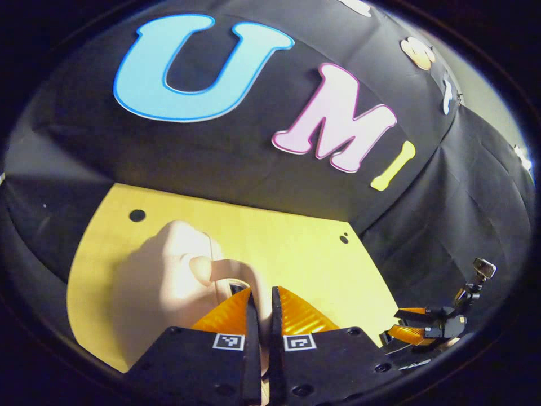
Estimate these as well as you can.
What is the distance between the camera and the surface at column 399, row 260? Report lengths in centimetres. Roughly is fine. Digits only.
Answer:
86
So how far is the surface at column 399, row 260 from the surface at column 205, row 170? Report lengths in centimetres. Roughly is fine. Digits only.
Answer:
116
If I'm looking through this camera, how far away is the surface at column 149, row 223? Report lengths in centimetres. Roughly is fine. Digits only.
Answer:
49
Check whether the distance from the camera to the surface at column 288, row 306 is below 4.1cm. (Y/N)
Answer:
N
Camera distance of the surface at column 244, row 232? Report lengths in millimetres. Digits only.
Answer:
633
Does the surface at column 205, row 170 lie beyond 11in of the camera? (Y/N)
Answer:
Y
